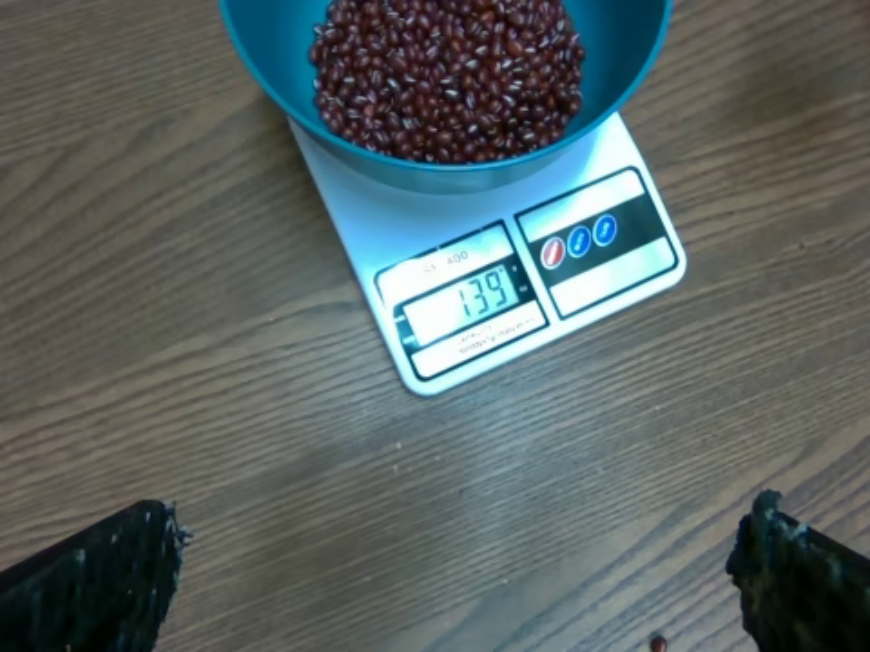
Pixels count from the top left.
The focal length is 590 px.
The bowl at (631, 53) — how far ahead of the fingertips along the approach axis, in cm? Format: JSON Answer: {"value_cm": 18.9}
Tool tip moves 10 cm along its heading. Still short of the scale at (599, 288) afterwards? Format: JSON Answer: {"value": true}
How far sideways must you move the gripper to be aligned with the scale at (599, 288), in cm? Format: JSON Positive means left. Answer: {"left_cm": -6.4}
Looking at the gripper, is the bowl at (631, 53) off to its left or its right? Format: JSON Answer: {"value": "right"}
